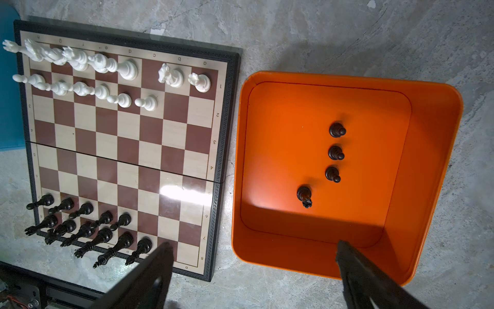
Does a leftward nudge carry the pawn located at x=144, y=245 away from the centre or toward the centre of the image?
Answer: Away from the centre.
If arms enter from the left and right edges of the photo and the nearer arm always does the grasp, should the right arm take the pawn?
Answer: No.
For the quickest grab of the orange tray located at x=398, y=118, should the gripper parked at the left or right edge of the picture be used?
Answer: Right.
